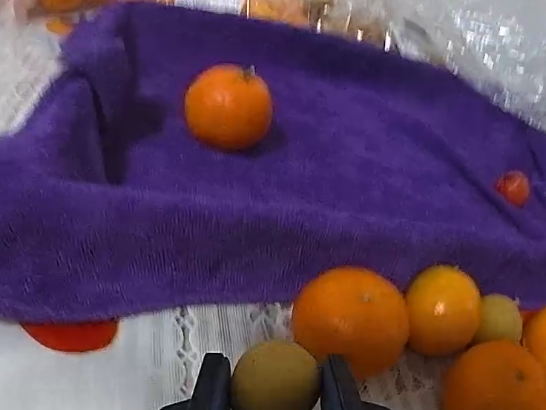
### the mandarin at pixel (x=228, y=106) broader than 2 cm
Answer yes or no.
Yes

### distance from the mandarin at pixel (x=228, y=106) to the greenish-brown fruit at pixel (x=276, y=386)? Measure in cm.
roughly 13.5 cm

